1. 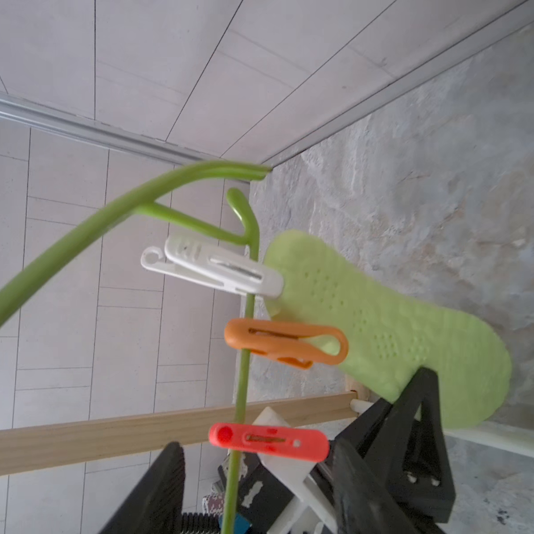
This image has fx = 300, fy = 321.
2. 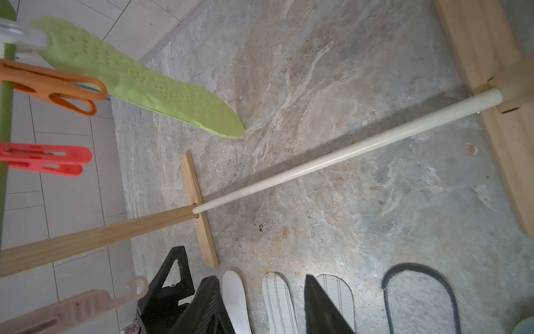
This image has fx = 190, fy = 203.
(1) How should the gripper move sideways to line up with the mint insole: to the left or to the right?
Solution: left
